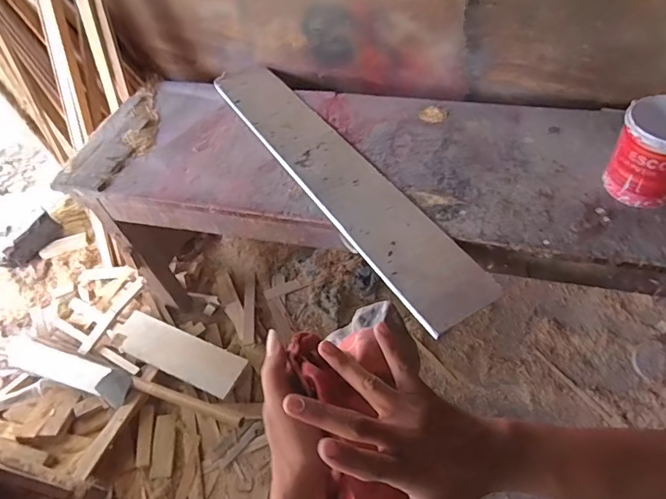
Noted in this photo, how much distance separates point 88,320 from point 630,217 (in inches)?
79.55

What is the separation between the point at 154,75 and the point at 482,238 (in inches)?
62.23

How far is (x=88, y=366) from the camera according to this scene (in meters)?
1.817

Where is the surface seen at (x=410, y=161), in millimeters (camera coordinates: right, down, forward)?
(231, -258, 1320)

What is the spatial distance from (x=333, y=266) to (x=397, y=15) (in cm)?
97.1

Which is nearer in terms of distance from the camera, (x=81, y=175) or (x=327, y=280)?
(x=81, y=175)

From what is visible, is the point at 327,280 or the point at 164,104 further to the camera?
the point at 327,280

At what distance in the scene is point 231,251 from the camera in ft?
7.187

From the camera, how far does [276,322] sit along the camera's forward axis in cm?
192.3

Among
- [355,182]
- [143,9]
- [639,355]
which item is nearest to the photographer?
[355,182]

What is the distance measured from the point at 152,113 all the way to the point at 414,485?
1.617m

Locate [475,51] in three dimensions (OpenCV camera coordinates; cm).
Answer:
(45.2, -62.2, 141.8)

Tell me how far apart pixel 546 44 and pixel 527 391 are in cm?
115.4

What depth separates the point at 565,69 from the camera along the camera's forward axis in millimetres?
1330

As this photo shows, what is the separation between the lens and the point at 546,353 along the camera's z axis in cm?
163.1

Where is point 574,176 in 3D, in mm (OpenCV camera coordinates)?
(638, -191, 1149)

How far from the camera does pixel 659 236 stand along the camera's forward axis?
3.270ft

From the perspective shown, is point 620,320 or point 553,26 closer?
point 553,26

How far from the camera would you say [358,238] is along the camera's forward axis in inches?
42.82

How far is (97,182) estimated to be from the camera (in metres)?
1.430

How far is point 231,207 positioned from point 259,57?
0.732 m

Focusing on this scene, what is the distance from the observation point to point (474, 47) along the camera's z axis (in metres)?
1.410

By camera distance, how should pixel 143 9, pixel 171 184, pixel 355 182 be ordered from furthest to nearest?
pixel 143 9 → pixel 171 184 → pixel 355 182
